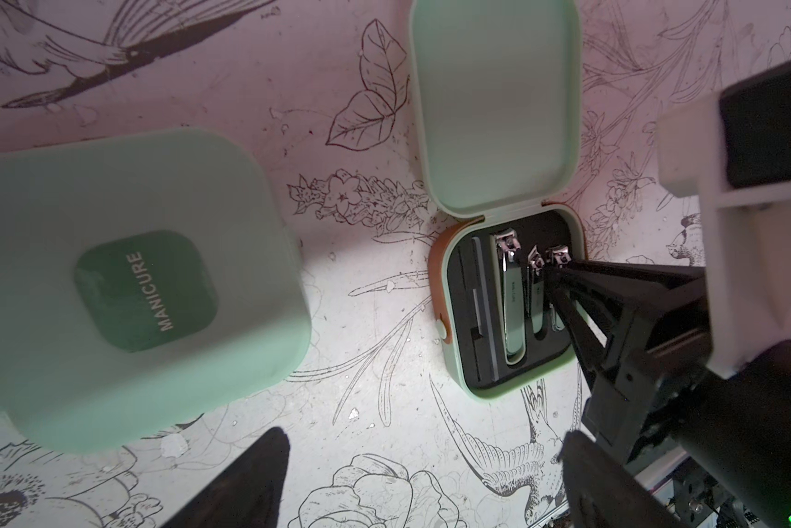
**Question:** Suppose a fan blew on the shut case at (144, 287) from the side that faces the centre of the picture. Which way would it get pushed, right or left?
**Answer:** left

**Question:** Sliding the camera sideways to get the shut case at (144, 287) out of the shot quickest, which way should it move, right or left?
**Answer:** right

